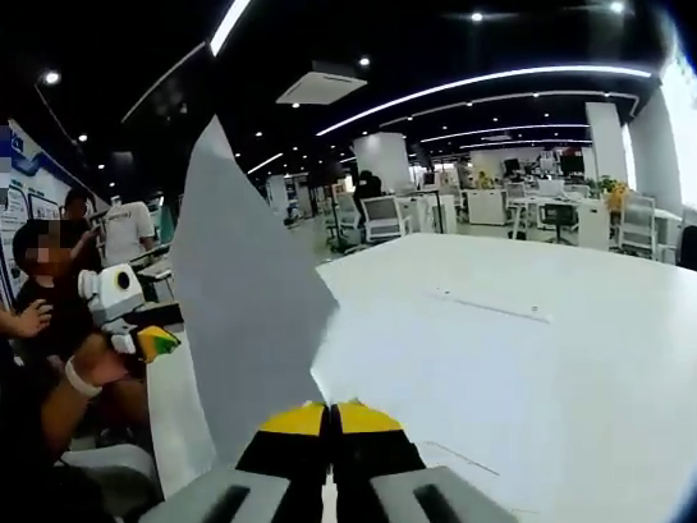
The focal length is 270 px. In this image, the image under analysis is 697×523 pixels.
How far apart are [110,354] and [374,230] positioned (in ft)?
9.658

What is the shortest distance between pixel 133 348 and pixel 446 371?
383mm

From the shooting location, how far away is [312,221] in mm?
4810

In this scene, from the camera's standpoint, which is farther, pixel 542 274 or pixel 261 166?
pixel 261 166

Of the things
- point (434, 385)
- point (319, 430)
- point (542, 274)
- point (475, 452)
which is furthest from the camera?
point (542, 274)

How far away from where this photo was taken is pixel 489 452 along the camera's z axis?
0.183m

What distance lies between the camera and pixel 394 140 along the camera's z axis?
505.6 centimetres

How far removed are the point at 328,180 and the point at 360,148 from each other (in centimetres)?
98.6

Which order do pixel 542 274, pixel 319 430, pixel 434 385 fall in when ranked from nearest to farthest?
pixel 319 430 → pixel 434 385 → pixel 542 274

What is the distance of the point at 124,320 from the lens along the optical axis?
0.247 m

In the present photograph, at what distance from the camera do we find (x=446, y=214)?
4.061 meters

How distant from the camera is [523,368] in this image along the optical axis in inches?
11.13

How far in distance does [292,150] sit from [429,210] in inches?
115.98

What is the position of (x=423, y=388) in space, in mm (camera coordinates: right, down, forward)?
(97, 156, 300)

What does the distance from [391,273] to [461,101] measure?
4969 millimetres

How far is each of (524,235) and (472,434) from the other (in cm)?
420.2

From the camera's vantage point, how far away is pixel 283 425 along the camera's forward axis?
8.1 cm

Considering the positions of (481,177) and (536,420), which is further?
(481,177)

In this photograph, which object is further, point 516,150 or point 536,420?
point 516,150

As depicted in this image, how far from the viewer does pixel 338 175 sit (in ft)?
15.904

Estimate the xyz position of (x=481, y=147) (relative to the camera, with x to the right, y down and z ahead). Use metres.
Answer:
(3.053, -2.640, 5.197)

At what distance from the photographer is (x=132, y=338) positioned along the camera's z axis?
8.12 inches

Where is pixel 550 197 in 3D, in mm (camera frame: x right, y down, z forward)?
(2557, -861, 2608)
